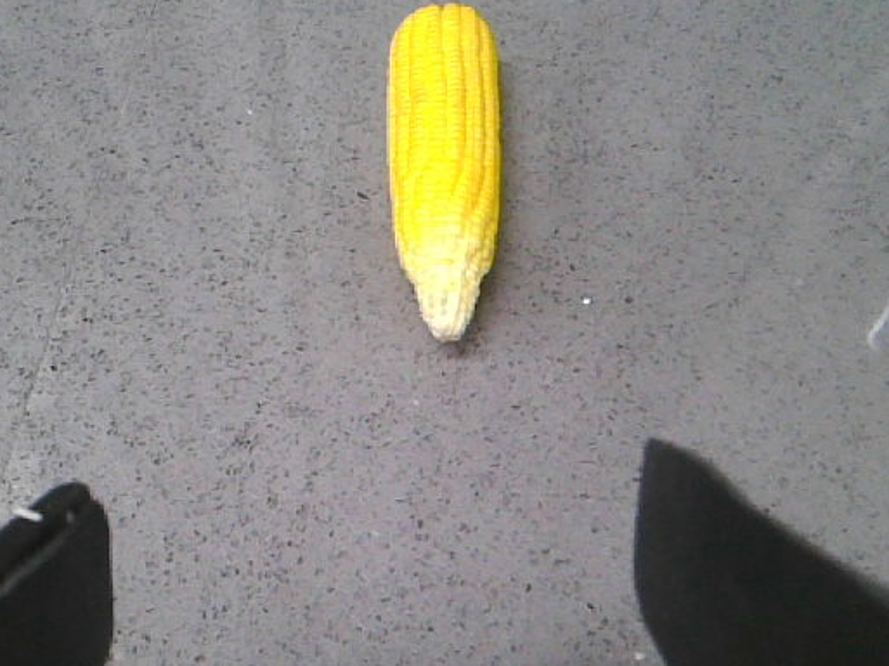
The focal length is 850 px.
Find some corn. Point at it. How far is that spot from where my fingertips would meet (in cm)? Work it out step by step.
Where the fingertips would meet: at (383, 538), depth: about 11.7 cm
Corn: at (447, 150), depth: about 34.5 cm
Ahead = object depth - fingertip depth = 34.5 - 11.7 = 22.8 cm
Right of the fingertips: about 3.2 cm
Down from the fingertips: about -9.4 cm
Total distance = sqrt(ahead^2 + right^2 + down^2) = sqrt(22.8^2 + 3.2^2 + (-9.4)^2) = 24.9 cm
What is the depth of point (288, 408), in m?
0.324
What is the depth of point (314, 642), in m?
0.273
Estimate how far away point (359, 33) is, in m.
0.467
